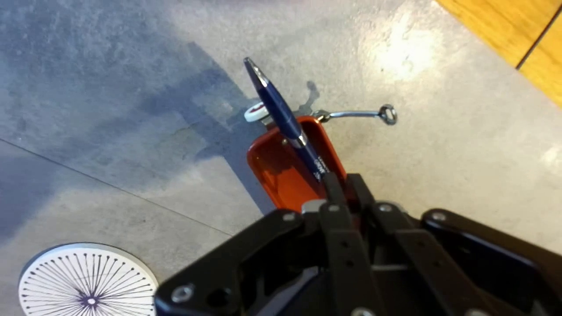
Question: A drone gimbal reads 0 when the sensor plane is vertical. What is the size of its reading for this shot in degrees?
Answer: 66 degrees

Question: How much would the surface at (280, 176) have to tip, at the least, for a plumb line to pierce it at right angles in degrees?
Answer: 7 degrees

